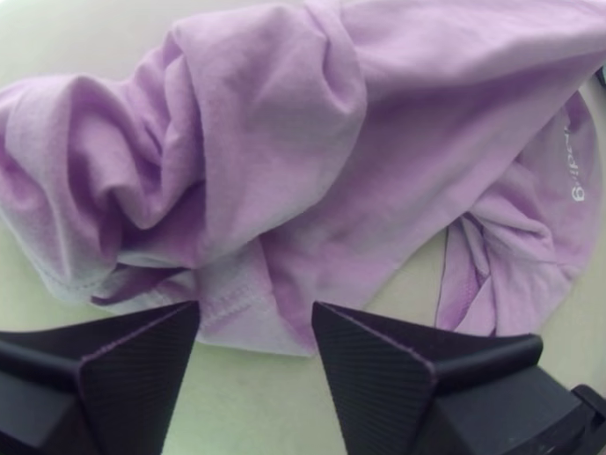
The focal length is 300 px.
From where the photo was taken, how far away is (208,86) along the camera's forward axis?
77mm

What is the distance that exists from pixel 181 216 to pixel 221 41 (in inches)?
2.28

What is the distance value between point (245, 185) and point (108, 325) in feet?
0.19

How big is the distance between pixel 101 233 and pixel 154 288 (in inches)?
1.51

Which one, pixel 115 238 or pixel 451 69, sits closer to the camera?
pixel 115 238

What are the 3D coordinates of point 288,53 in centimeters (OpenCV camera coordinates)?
(-0.3, -5.5, 8.4)

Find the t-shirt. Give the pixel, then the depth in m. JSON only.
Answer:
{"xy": [397, 147], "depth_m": 0.122}

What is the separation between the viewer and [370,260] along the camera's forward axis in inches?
5.09

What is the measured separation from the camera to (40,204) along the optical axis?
0.06 metres

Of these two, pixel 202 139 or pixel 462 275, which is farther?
pixel 462 275

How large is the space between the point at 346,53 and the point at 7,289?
18.8 centimetres

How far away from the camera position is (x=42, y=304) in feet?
0.34

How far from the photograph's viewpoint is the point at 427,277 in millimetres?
144

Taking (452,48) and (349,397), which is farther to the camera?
(452,48)

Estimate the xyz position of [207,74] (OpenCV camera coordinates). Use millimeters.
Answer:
(-26, -45, 77)

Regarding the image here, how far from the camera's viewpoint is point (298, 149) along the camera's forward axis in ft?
0.31

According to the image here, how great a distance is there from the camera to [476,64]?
10.3 cm

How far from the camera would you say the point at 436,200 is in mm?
128
